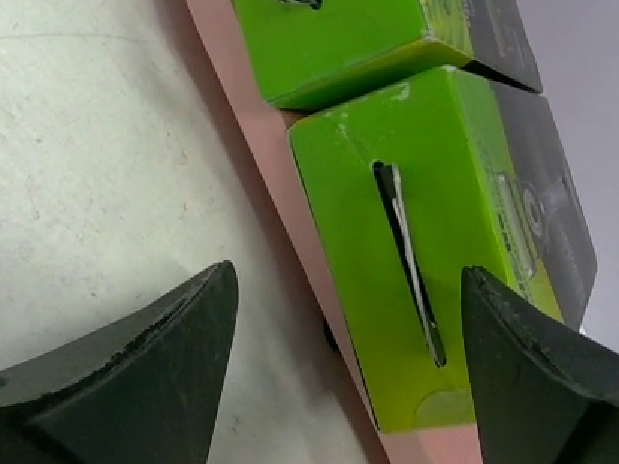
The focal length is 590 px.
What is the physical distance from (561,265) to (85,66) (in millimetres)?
172

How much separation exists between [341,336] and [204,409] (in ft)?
0.271

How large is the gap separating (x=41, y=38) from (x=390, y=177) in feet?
0.313

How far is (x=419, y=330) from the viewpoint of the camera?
0.538ft

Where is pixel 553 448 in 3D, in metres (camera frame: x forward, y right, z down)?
(0.071, 0.030, 0.027)

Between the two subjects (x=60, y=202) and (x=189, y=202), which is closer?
(x=60, y=202)

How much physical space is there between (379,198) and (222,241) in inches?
2.19

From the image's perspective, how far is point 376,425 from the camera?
0.591 ft

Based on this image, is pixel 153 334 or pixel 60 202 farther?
pixel 60 202

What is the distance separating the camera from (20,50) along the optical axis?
147 mm

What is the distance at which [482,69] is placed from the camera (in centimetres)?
19.1

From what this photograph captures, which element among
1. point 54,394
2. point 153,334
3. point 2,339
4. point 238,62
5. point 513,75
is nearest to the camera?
point 54,394

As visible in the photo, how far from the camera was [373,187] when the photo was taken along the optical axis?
162 mm

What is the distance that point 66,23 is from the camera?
160 mm

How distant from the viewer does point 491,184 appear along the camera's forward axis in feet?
0.528

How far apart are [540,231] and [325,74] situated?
9.5cm

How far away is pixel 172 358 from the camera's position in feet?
0.340

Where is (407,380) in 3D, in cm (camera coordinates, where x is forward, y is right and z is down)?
(16.9, 2.8, 4.3)

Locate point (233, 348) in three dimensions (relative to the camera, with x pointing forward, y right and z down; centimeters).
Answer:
(18.2, -2.2, 3.5)

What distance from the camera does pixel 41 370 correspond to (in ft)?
0.279

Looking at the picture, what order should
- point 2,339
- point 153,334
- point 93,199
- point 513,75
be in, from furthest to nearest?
point 513,75, point 93,199, point 2,339, point 153,334

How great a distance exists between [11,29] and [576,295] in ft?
0.672

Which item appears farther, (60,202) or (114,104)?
(114,104)
